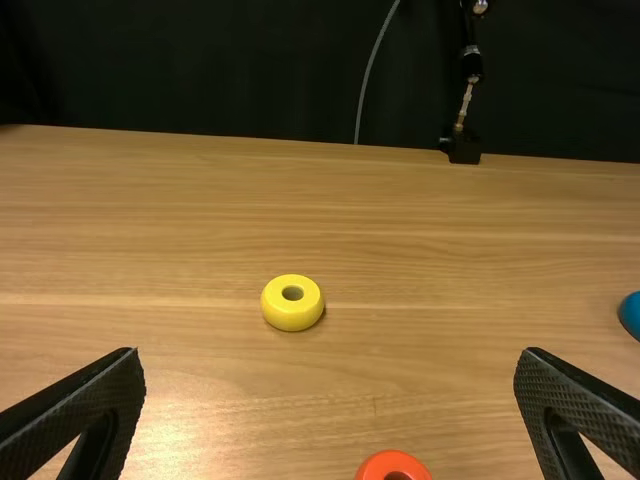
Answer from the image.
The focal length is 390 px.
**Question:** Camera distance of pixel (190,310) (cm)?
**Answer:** 29.8 centimeters, roughly.

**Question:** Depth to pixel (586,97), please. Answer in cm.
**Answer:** 69.0 centimeters from the camera.

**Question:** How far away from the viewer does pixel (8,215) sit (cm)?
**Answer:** Looks like 37.7 centimeters.

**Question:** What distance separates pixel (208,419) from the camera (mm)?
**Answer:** About 229 millimeters from the camera.

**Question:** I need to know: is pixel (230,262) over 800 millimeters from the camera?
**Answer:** no

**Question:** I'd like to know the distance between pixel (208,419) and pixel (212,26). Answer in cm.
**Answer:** Approximately 55.3 centimeters.

